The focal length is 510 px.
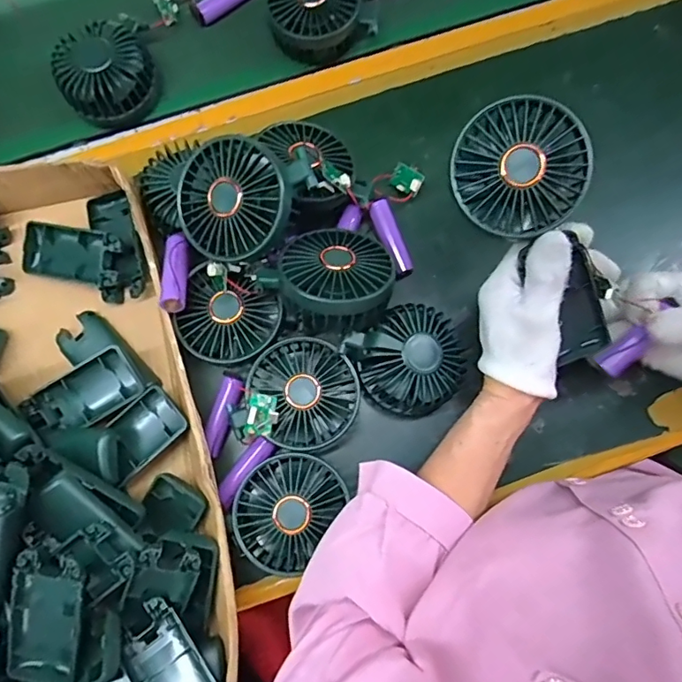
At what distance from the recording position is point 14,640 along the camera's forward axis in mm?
333

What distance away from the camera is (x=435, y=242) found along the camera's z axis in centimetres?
46.1

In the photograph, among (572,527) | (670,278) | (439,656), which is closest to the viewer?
(439,656)

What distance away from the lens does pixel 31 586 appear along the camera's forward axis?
332 millimetres

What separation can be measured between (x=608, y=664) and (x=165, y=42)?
610 millimetres

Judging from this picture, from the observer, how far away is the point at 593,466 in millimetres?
406

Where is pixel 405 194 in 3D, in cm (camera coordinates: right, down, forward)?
(5.8, -13.0, 45.3)

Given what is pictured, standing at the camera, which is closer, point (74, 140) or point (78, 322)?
point (78, 322)

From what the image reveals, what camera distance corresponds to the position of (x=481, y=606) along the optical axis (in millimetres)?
280

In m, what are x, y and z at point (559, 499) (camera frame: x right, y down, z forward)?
(0.156, 0.113, 0.356)

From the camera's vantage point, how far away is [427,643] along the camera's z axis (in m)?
0.29

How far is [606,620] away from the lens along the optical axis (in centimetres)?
23.6

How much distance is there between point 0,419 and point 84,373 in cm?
6.4

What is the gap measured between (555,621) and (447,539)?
0.10 meters

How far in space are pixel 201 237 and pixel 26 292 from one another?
0.596 ft

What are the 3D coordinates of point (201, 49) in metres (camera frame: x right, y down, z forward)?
(-0.141, -0.295, 0.524)

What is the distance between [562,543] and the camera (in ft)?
0.99

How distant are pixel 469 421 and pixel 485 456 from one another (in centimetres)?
2.8

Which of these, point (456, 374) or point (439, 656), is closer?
point (439, 656)

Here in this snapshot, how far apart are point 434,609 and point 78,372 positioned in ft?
1.04

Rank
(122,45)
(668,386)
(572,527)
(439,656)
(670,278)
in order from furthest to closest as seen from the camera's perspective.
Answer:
(122,45)
(668,386)
(670,278)
(572,527)
(439,656)

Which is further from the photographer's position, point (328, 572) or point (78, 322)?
point (78, 322)

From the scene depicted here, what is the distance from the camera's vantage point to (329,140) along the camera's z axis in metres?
0.44
